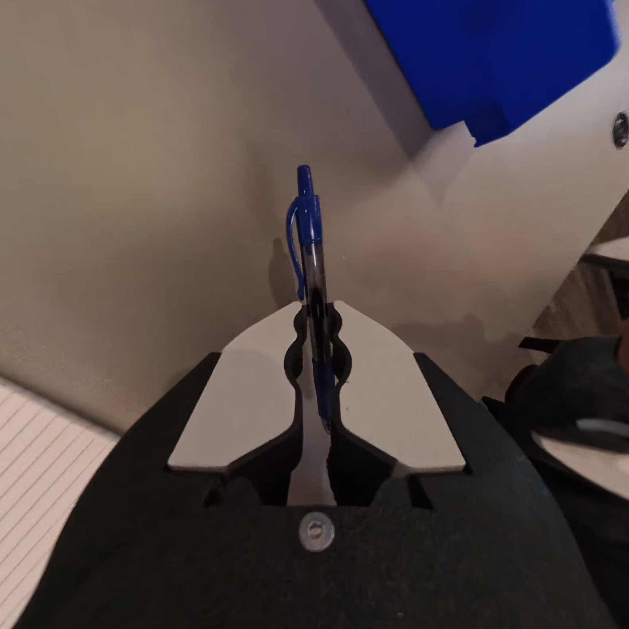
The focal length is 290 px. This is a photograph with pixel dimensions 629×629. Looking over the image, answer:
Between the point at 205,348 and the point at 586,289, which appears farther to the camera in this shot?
the point at 586,289

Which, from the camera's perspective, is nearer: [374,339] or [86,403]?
[374,339]

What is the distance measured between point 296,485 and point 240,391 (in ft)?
0.506

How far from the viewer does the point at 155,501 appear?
0.056 metres

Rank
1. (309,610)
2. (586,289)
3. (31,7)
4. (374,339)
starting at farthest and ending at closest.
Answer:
(586,289) > (31,7) > (374,339) > (309,610)

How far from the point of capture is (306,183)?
123 millimetres

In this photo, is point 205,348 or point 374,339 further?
point 205,348

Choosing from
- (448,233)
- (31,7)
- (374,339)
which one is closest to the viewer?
(374,339)

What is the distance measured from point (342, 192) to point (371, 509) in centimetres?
17.8

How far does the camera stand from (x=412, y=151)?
0.206 m

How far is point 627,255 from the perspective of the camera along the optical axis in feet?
0.302

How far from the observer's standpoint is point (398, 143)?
20.1cm

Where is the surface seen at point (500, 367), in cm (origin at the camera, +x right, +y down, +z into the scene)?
(17.8, 5.1, 27.4)

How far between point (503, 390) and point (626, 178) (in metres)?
0.298

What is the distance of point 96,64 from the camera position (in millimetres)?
135

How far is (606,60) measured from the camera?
0.399 feet

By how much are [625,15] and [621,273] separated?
0.377 meters

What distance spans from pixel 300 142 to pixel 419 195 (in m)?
0.092

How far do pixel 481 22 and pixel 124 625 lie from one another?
0.759 ft

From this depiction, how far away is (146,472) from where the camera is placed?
0.061 m

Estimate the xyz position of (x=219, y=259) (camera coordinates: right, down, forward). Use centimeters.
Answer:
(-5.2, -3.0, 16.3)

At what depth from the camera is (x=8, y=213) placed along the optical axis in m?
0.128

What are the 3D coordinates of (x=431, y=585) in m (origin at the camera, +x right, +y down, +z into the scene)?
(0.017, 0.040, 0.041)
